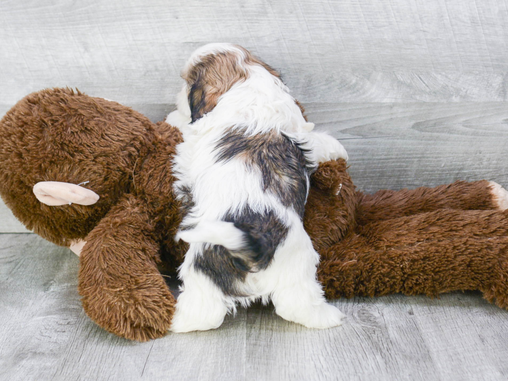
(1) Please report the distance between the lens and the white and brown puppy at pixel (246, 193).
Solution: In this image, the depth of the white and brown puppy at pixel (246, 193) is roughly 666 millimetres.
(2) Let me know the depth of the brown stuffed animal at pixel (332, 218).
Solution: The brown stuffed animal at pixel (332, 218) sits 779 millimetres from the camera.
